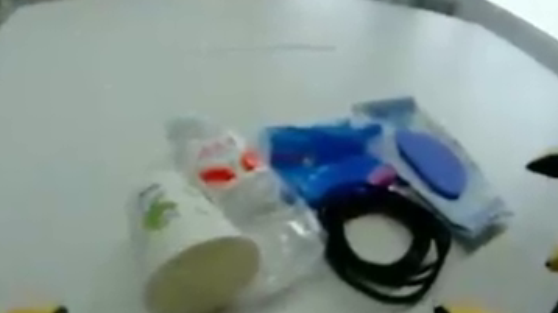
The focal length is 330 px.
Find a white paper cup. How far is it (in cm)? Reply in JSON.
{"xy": [195, 257], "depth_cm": 16.3}
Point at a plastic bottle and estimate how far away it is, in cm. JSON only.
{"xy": [215, 159], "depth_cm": 23.5}
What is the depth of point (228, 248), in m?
0.172
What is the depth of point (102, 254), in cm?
22.1
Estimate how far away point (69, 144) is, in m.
0.310
